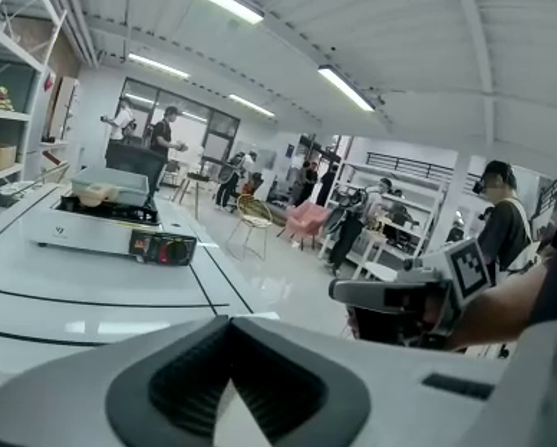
Q: Please report the distance between the lens and the stove at 118,242.
A: About 1.1 ft.
Q: Depth to point 224,72, please.
A: I'd estimate 11.7 ft.
Q: State how much farther from the camera point 116,88 is than point 358,45.
A: Point 116,88 is 5.0 ft farther back.
Q: the depth at point 155,292?
A: Looks like 1.1 ft.
Q: Identify the one closer to the camera: point 305,243 or point 168,237.
A: point 168,237
Q: What distance separates point 348,107 from the camera?
A: 12.9 ft.
